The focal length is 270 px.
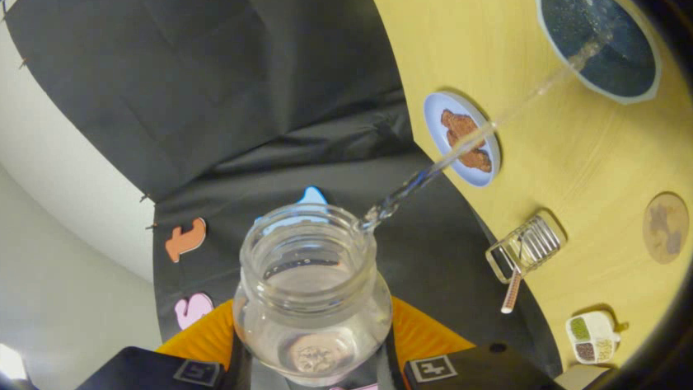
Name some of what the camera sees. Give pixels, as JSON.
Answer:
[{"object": "dark cup", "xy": [599, 40]}, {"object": "clear bottle", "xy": [311, 296]}, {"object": "small divided tray", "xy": [592, 336]}, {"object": "round brown coaster", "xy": [666, 227]}, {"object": "thin stream", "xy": [426, 176]}, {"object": "clear ribbed container", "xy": [525, 249]}]

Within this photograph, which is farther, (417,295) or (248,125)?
(248,125)

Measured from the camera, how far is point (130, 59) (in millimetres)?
585

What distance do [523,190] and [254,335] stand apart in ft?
1.357

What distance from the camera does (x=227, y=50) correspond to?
29.42 inches

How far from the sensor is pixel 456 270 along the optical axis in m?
0.638

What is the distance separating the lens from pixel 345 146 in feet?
3.412

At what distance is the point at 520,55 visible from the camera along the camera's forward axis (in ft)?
0.694

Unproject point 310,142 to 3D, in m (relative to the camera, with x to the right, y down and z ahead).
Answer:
(-0.153, -0.260, 1.133)

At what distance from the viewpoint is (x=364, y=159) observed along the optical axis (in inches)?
37.03

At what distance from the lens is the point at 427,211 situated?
755mm

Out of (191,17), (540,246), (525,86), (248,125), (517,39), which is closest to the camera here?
(517,39)

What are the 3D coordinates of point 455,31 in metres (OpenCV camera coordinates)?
(0.163, -0.261, 0.293)

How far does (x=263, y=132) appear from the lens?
3.821 feet

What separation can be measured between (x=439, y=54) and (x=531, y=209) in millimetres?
319

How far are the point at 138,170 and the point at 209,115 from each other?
57.5 cm

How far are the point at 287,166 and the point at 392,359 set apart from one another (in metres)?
1.071

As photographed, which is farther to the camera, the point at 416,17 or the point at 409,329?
the point at 416,17
